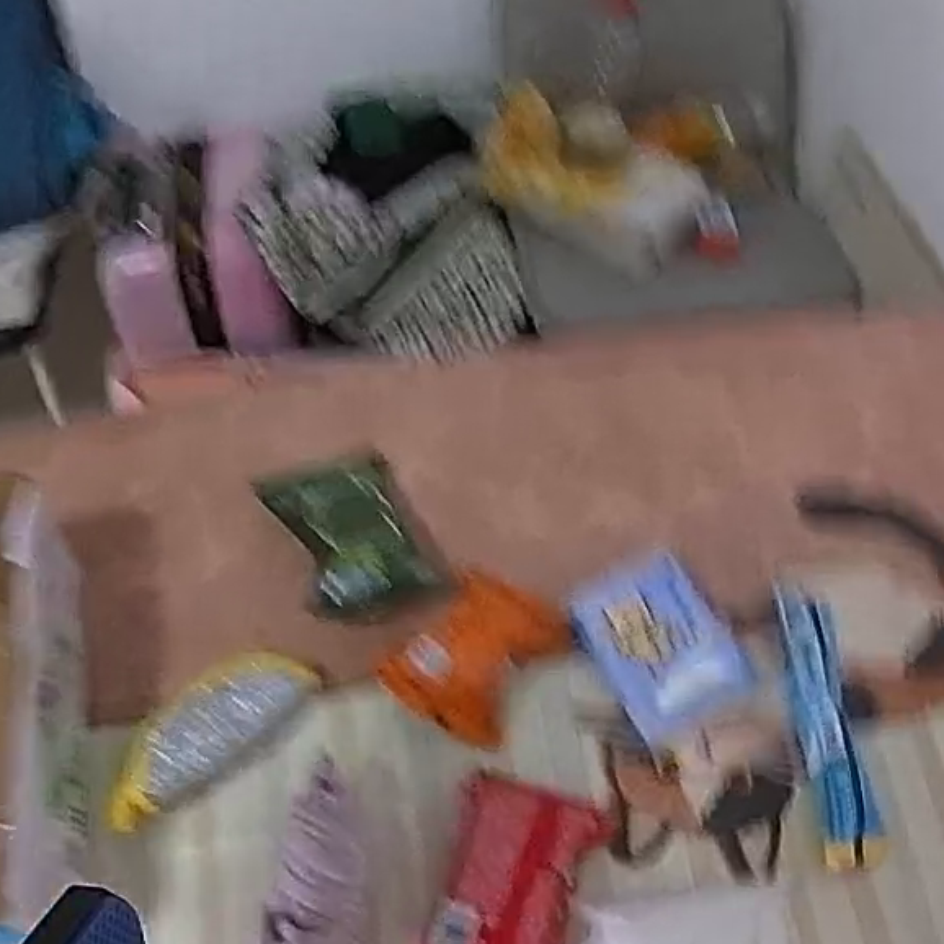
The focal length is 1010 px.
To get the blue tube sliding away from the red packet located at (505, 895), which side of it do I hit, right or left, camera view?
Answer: left
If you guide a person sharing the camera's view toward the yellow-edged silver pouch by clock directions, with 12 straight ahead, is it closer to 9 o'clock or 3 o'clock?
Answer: 9 o'clock
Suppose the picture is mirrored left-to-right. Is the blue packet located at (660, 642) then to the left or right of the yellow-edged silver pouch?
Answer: left
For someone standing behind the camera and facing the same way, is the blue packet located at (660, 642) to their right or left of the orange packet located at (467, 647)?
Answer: right
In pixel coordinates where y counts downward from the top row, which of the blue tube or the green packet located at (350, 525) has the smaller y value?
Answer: the green packet
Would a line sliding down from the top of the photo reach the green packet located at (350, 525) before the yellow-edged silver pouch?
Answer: yes
